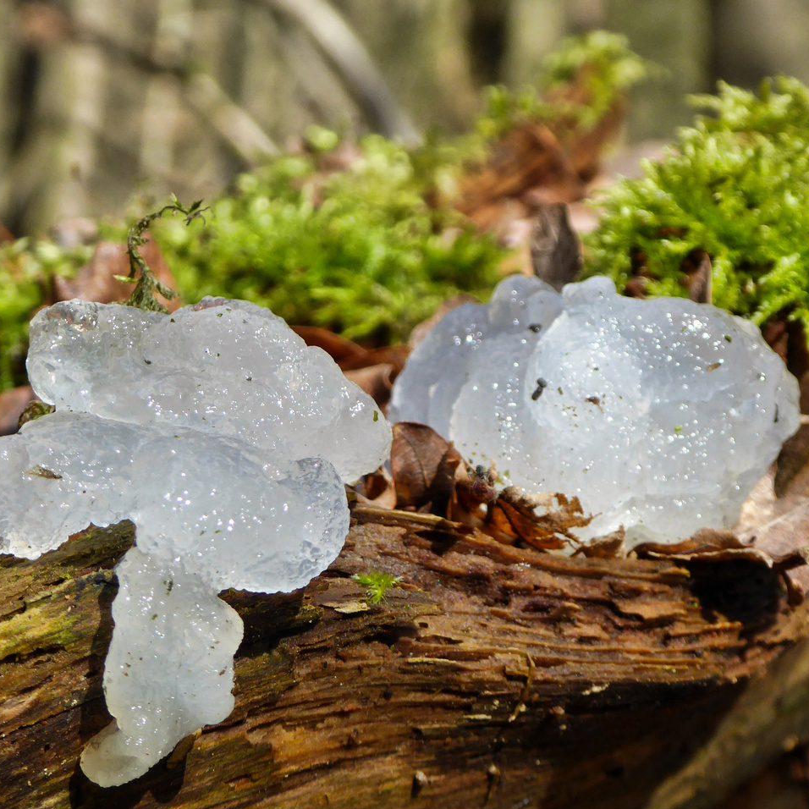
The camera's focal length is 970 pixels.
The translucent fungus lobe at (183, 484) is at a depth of 92 millimeters.
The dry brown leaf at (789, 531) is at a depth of 121 millimeters.
